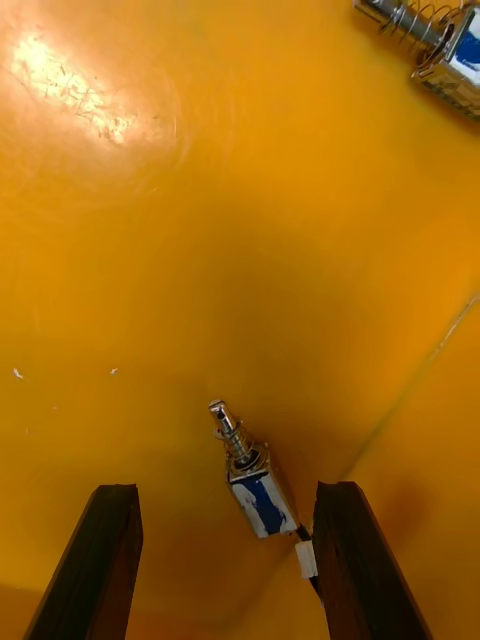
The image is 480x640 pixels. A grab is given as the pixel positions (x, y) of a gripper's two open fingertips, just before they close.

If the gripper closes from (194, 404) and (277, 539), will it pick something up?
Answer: No

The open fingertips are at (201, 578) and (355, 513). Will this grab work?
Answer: No

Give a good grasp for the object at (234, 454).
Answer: [[198, 495], [301, 445]]

